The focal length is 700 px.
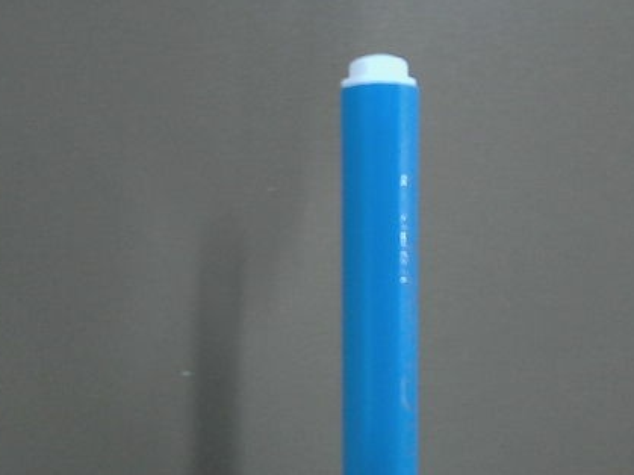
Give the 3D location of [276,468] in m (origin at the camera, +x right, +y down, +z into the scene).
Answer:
(-0.015, 0.085, 0.264)

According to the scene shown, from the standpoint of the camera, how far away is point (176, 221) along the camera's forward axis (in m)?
0.253

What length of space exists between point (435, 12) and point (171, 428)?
18.1 cm

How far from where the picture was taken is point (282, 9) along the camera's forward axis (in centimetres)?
25.1

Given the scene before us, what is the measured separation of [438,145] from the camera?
261 millimetres

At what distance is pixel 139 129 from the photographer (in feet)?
0.817

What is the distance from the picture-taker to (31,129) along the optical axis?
0.805ft

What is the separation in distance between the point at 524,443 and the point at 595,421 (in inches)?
1.16

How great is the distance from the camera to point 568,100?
0.264m

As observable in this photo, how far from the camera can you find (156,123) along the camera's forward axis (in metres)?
0.250

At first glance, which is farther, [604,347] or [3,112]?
[604,347]

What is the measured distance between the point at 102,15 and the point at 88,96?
29 millimetres

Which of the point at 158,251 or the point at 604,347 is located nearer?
the point at 158,251

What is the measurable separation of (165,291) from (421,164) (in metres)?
0.105

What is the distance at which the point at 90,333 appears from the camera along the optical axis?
0.828 feet

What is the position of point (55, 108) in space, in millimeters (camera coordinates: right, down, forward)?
(-93, -46, 246)

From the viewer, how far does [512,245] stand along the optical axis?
0.874ft

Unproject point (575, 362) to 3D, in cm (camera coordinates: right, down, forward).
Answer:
(10.0, 4.8, 27.3)

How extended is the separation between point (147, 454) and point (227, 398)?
0.035 meters

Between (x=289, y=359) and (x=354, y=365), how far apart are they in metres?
0.118

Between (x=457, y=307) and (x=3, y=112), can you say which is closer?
(x=3, y=112)
